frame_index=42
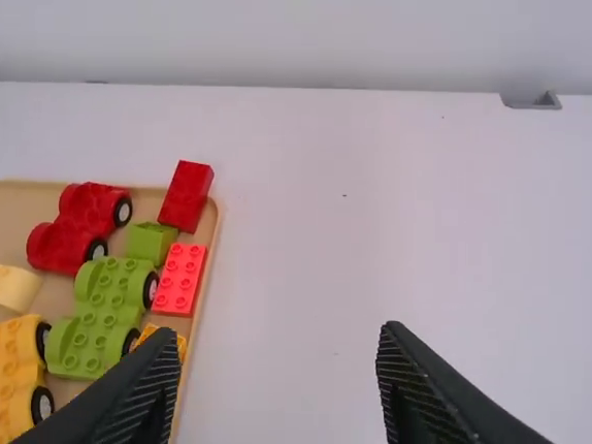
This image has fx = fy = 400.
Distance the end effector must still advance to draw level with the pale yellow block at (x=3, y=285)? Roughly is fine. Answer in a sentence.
The approach depth from the fingertips to the pale yellow block at (x=3, y=285) is about 19cm.
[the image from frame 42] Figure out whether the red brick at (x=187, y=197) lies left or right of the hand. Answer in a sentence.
Compared with the jaws, the red brick at (x=187, y=197) is off to the left.
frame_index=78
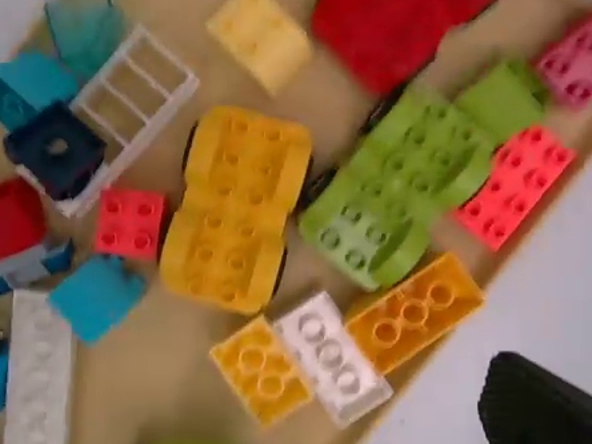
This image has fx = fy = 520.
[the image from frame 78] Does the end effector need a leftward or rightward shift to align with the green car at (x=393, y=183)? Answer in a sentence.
Aligning the TCP with the green car at (x=393, y=183) requires a shift to the right.
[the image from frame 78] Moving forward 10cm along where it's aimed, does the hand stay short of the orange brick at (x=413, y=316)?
yes
